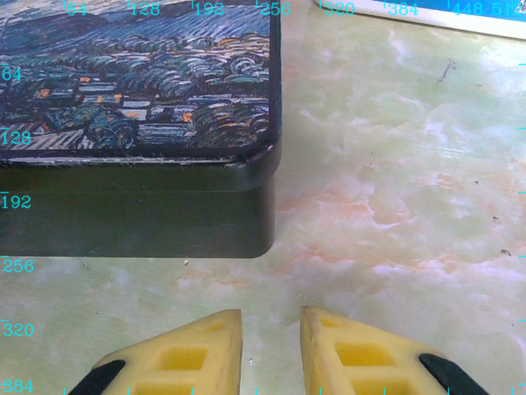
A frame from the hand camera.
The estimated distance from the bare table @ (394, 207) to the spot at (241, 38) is 0.118 m.
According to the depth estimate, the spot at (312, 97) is 0.218 m from the camera.
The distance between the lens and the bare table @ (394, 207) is 0.175 m.
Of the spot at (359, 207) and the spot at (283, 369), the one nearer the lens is the spot at (283, 369).
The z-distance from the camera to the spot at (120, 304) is 0.154 m.
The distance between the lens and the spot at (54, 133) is 0.095 m.
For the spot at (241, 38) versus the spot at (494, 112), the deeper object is the spot at (494, 112).
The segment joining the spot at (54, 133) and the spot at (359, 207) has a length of 0.142 m.
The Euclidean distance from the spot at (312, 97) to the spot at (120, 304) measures 0.170 m.
